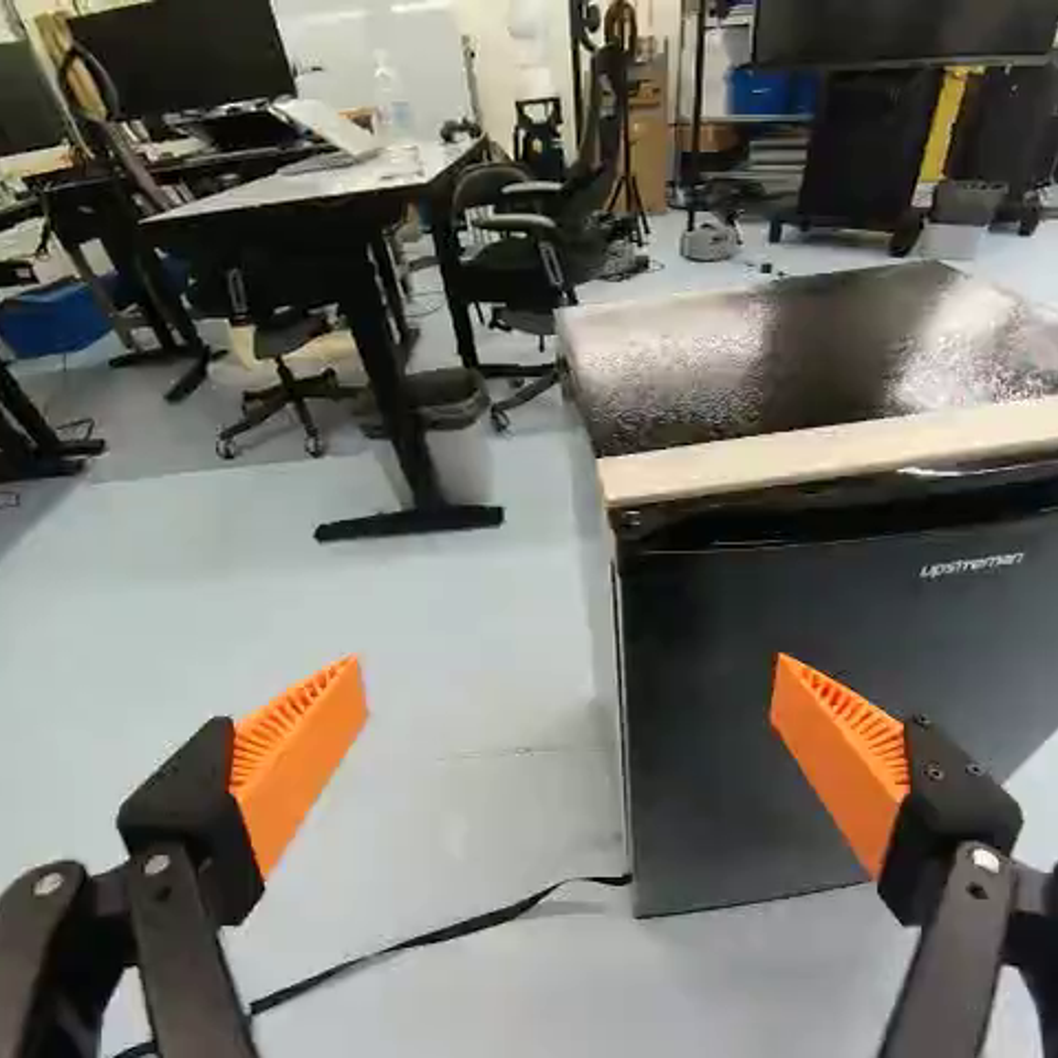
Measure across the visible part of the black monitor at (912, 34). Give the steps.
Real span ≈ 155.3 cm
Opposite edges: (754, 34), (1054, 34)
Span in the image = 1054 - 754 = 300 px
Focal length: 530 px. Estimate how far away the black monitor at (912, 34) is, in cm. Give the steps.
Depth = focal length * real span / span in the image = 530 * 155.3 / 300 = 274.4 cm
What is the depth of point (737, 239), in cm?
348.7
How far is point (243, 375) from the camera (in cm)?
263.6
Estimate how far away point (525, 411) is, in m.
2.115
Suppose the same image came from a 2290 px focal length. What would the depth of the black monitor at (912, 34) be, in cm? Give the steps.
Depth = focal length * real span / span in the image = 2290 * 155.3 / 300 = 1185.5 cm
